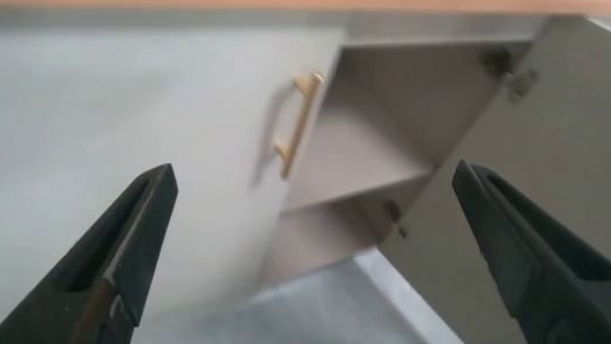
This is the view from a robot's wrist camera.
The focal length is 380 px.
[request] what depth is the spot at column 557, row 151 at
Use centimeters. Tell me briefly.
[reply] Maybe 60.2 centimetres.
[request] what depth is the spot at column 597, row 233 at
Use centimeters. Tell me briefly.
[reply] Maybe 58.4 centimetres.
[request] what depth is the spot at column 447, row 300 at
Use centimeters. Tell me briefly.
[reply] Maybe 85.5 centimetres.
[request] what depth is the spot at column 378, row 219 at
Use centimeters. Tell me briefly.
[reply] Maybe 96.7 centimetres.
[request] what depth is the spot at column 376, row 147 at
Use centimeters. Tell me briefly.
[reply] Maybe 78.6 centimetres.
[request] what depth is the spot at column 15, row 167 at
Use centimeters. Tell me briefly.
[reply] Maybe 30.8 centimetres.
